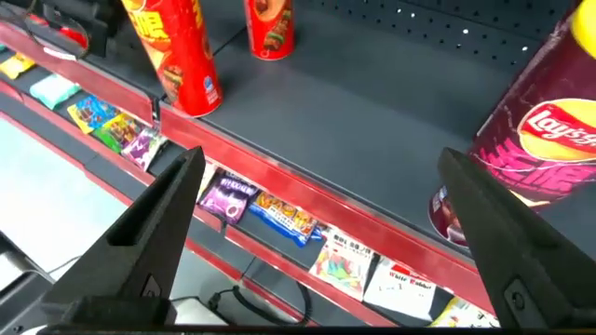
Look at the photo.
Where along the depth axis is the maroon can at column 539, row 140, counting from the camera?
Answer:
Roughly 0.175 m.
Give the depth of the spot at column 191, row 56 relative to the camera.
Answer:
Roughly 0.305 m.
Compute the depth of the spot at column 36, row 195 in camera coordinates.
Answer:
Roughly 1.335 m.
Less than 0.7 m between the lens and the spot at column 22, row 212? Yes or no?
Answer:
No.
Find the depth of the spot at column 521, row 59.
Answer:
Roughly 0.412 m.
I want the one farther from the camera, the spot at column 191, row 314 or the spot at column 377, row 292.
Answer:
The spot at column 191, row 314.
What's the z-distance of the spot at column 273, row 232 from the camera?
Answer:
Roughly 0.728 m.
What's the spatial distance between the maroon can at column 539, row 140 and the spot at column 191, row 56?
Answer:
Roughly 0.292 m.
